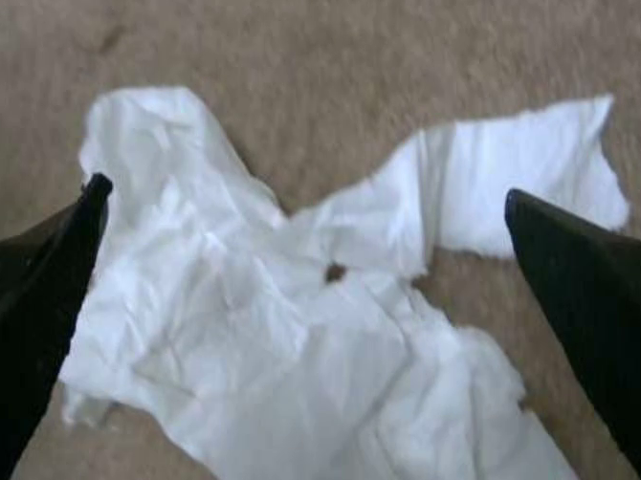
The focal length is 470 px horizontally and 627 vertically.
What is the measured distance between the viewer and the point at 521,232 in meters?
0.118

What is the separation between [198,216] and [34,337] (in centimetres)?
8.3

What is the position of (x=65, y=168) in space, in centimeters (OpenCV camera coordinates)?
(-11.2, -2.3, 19.4)

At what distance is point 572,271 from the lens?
0.330ft

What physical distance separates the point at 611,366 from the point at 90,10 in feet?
0.723

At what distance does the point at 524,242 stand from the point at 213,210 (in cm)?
9.7

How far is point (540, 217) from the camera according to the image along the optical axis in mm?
110

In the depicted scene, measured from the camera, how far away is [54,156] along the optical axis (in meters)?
0.196

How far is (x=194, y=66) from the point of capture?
197 mm

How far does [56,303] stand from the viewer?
0.088 meters

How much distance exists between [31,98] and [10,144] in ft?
0.061

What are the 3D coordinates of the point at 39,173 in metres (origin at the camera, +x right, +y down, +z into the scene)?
(-0.124, -0.022, 0.195)

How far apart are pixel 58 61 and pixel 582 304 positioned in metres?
0.215

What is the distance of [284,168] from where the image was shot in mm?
184

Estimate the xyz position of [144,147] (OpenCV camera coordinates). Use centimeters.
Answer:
(-6.5, -2.5, 16.7)

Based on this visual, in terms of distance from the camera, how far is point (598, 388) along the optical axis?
95 mm

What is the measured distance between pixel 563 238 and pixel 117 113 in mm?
147

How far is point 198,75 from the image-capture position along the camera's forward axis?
0.642ft
